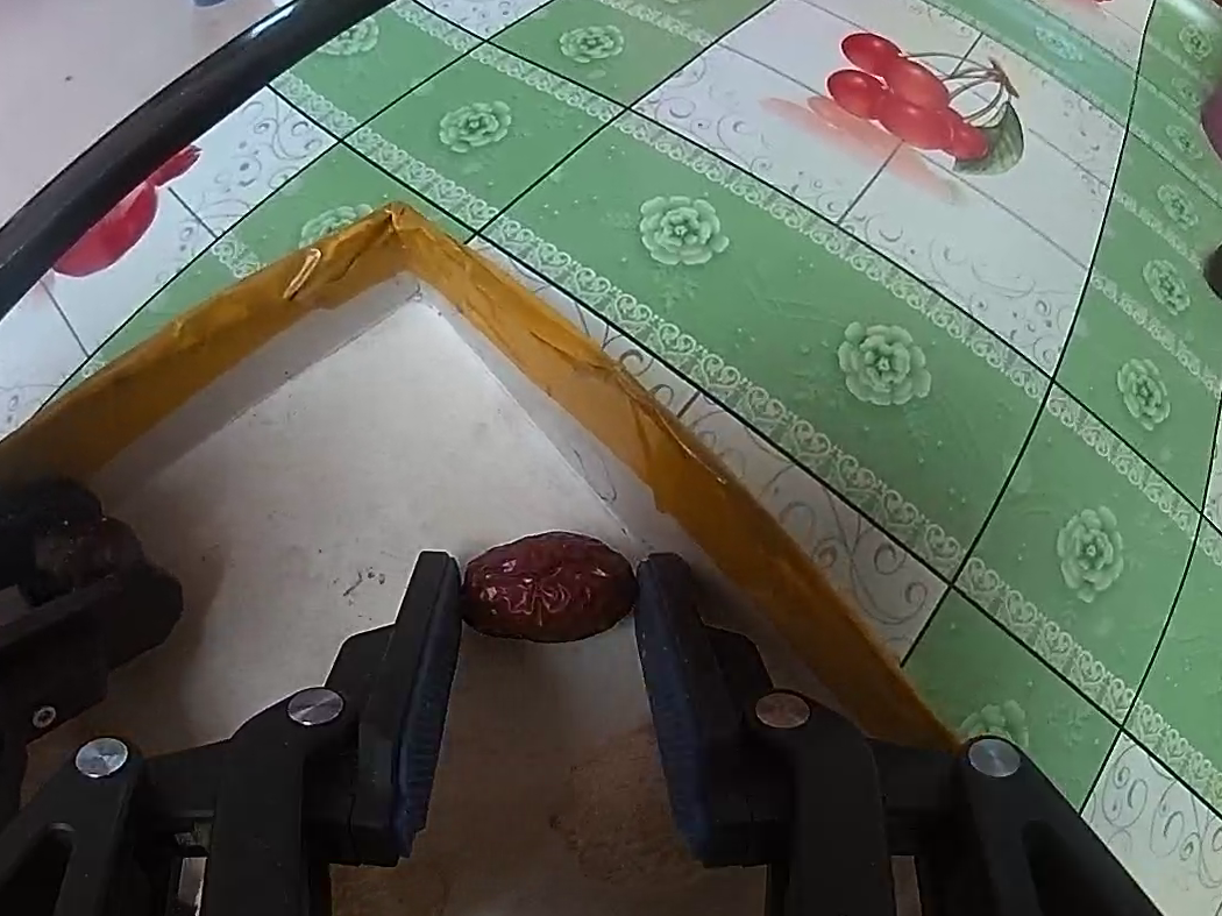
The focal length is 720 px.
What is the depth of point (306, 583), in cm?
13.2
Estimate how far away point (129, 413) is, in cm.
12.8
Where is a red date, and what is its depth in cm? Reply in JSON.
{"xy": [548, 587], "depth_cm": 11.4}
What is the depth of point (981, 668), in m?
0.114
